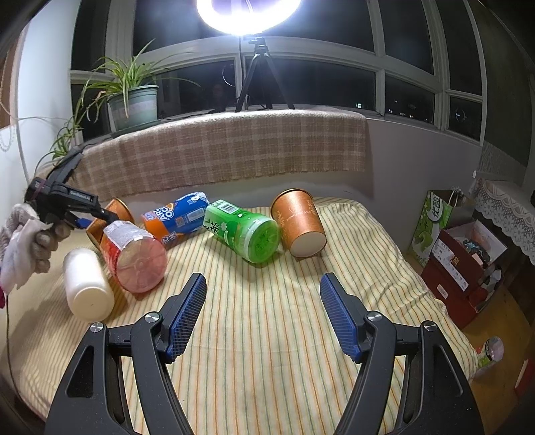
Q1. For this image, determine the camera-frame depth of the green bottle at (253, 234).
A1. About 25 cm from the camera.

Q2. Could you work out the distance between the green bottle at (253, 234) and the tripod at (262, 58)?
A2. Somewhere around 40 cm.

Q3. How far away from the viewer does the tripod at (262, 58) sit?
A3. The camera is 35 cm from the tripod at (262, 58).

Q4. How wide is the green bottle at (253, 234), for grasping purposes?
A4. It measures about 5 cm.

